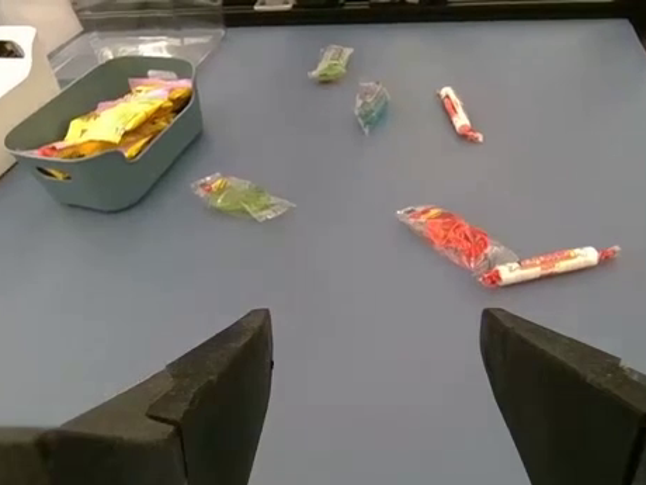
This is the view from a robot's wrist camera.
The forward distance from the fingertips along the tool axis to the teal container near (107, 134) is 25.7 cm.
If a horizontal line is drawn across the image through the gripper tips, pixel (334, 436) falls below it.
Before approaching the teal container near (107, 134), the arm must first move 18.3 cm to the left and 2.6 cm up.
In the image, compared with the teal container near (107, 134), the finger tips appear lower.
